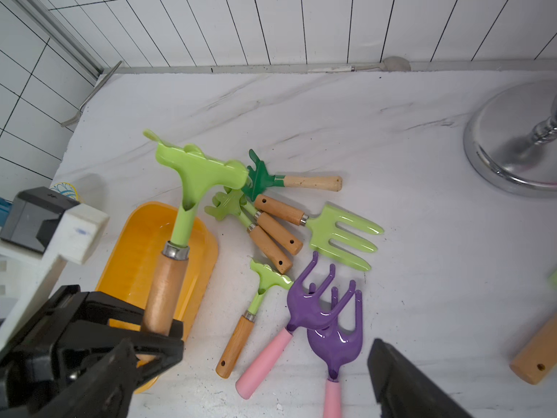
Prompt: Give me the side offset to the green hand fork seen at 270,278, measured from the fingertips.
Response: right 2.0 centimeters

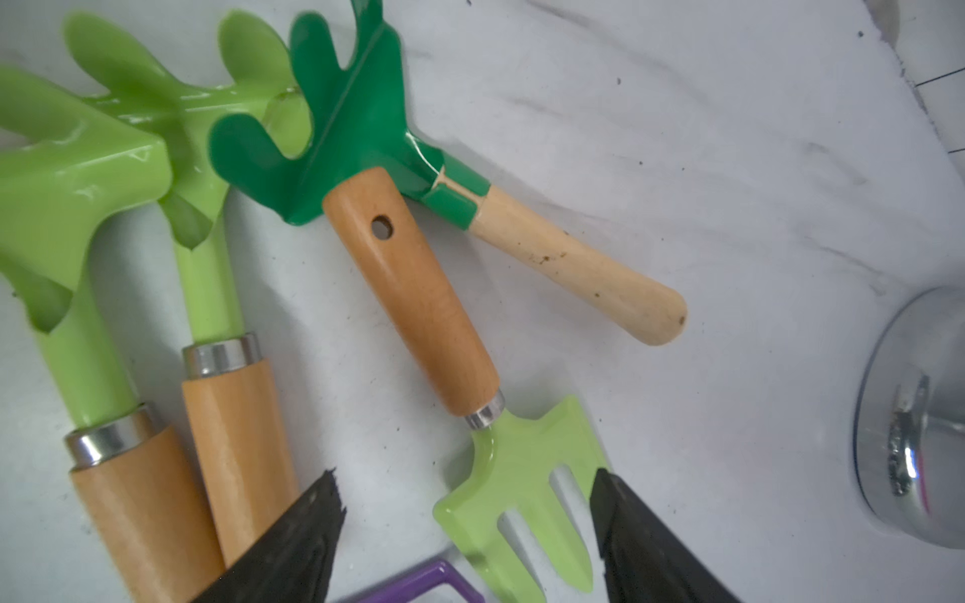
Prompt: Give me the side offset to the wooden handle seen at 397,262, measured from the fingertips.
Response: left 2.3 centimeters

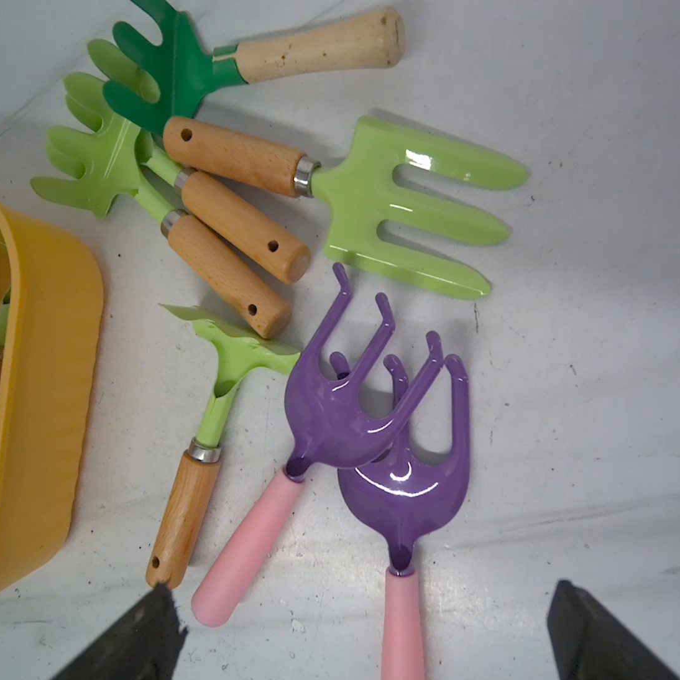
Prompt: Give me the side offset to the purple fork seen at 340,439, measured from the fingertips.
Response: left 1.6 centimeters

